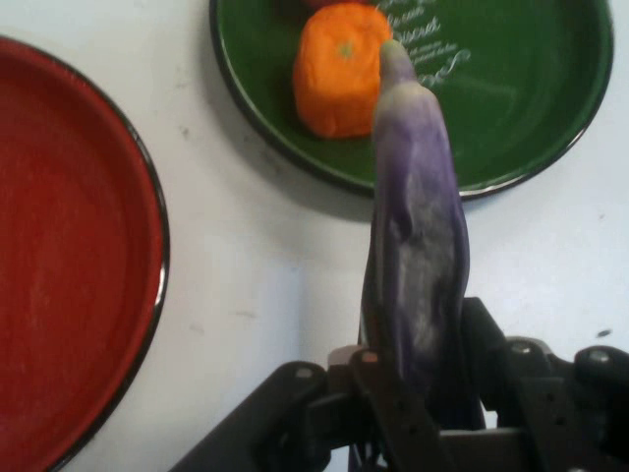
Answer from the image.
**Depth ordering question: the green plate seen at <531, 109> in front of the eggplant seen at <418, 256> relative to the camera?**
No.

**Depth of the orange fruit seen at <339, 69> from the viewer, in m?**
It's about 0.297 m away.

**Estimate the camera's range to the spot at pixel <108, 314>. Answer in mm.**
Close to 295 mm.

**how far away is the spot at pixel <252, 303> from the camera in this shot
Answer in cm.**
Approximately 30.5 cm.

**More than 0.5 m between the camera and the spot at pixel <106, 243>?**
No.

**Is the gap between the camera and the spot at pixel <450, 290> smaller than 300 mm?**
Yes.

